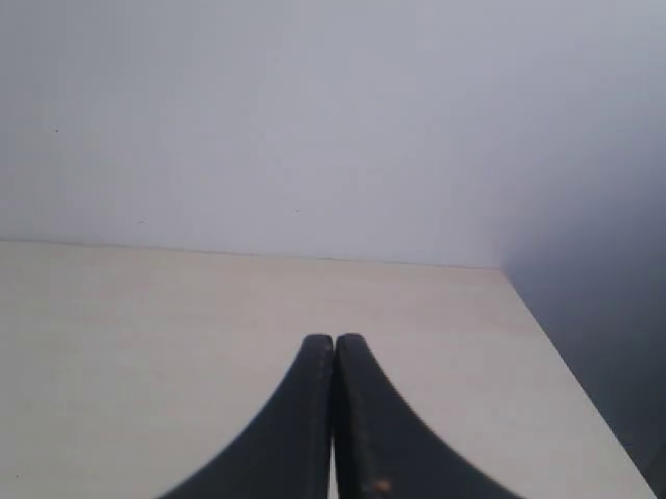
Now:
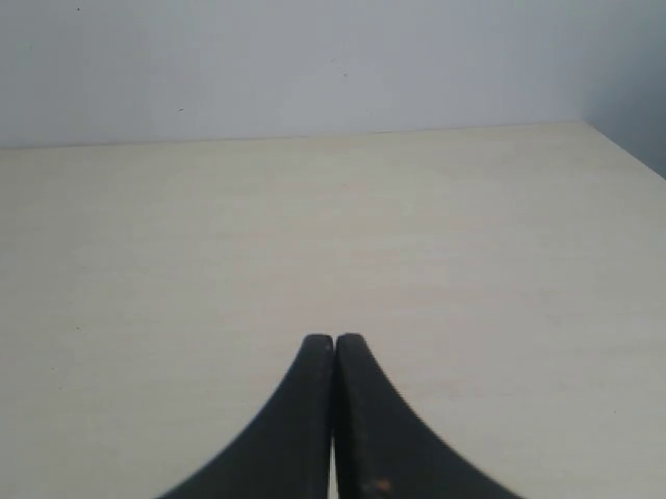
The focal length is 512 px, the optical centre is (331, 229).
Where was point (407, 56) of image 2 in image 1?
[357, 205]
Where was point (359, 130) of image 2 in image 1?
[308, 257]
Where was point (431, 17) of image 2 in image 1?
[380, 178]
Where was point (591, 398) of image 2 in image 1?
out of view
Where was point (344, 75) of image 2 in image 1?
[300, 213]
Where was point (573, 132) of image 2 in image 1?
[493, 283]
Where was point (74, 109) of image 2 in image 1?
[41, 213]
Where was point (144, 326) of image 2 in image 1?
[86, 486]
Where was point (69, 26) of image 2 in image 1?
[49, 146]
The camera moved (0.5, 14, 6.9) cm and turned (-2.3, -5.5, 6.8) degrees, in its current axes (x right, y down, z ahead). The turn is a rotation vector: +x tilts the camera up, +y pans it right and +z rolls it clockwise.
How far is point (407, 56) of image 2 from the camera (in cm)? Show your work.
Same point in image 1: (357, 205)
Lens distortion: small
Without the rotation = (357, 205) rotated by (2.3, 5.5, -6.8) degrees = (402, 178)
Parallax in y = 178 - 56 = 122 px
Pixels from centre = 178 - 229 = -51 px
Depth = (focal length * move down - pixels from centre * move ahead) / parallax = (512 * 14 - (-51) * 6.9) / 122 = (7168 - (-351.9)) / 122 = 7519.9 / 122 = 61.6 cm
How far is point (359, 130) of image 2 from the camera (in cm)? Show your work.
Same point in image 1: (308, 257)
Lens distortion: small
Without the rotation = (308, 257) rotated by (2.3, 5.5, -6.8) degrees = (359, 236)
Parallax in y = 236 - 130 = 106 px
Pixels from centre = 236 - 229 = 7 px
Depth = (focal length * move down - pixels from centre * move ahead) / parallax = (512 * 14 - 7 * 6.9) / 106 = (7168 - 48.3) / 106 = 7119.7 / 106 = 67.2 cm
